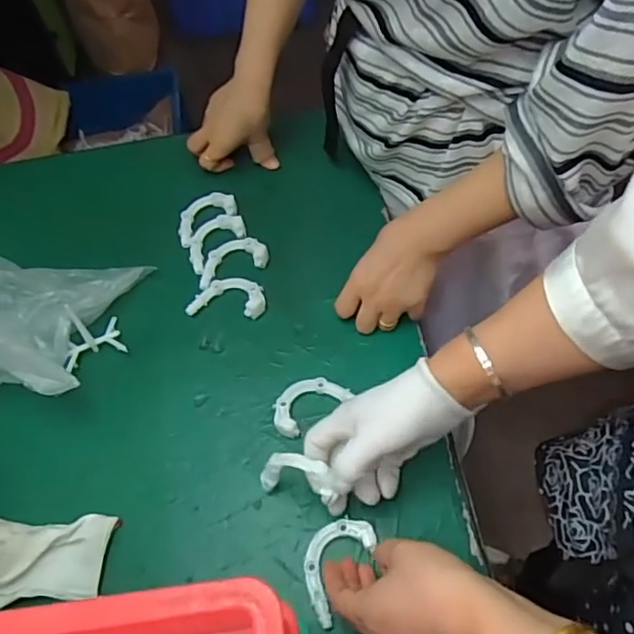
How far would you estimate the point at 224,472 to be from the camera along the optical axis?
1.783 ft

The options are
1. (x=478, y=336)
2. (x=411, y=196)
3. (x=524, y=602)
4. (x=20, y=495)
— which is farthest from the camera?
(x=411, y=196)

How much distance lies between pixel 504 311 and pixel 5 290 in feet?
1.57

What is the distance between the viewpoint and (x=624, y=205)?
0.34m

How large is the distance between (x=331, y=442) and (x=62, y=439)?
265 millimetres

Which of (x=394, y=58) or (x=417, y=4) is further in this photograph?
(x=394, y=58)

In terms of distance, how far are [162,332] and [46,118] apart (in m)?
1.30

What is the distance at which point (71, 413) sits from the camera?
1.876 feet

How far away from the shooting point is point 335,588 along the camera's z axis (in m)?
0.46

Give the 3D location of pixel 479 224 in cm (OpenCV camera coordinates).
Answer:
(14.0, -8.0, 50.2)

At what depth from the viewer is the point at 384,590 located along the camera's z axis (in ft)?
1.29

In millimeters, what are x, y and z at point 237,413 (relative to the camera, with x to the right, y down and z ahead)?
(-79, 95, 574)

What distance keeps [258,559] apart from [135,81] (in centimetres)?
164.1

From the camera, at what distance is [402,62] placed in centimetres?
50.2

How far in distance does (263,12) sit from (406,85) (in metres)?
0.20

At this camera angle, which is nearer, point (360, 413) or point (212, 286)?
point (360, 413)

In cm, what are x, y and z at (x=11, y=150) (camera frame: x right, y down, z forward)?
(-81.7, -44.6, 156.2)

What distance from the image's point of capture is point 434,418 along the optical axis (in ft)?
1.42

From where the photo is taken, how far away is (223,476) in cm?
54.2

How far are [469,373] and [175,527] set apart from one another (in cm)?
29.6

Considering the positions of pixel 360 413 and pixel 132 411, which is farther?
pixel 132 411

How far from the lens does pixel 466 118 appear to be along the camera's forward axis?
49.8 centimetres

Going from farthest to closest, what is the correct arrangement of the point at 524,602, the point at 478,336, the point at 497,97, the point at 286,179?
the point at 286,179, the point at 497,97, the point at 478,336, the point at 524,602
